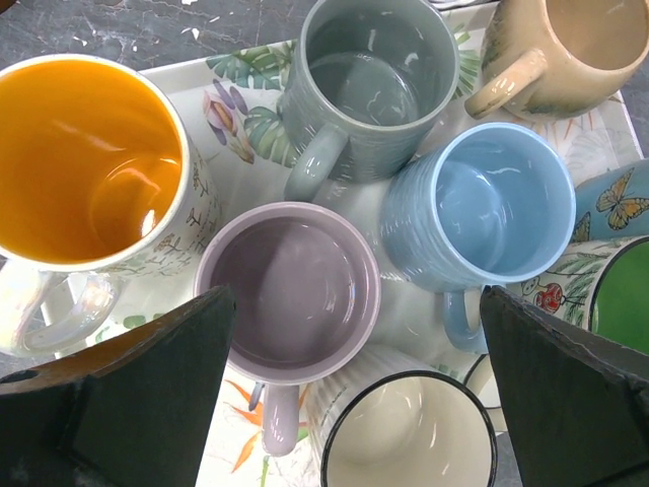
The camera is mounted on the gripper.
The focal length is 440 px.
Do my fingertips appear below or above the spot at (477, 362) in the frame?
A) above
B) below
A) above
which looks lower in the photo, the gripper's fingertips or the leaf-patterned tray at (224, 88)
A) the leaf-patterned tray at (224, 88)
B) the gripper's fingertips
B) the gripper's fingertips
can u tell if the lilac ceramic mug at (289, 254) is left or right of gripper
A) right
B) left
B) left
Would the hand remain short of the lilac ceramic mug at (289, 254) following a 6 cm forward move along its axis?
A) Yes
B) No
A) Yes
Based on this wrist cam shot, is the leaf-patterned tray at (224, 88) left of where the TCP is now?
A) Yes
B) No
A) Yes
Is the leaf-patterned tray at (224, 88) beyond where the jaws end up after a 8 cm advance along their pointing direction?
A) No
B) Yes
B) Yes
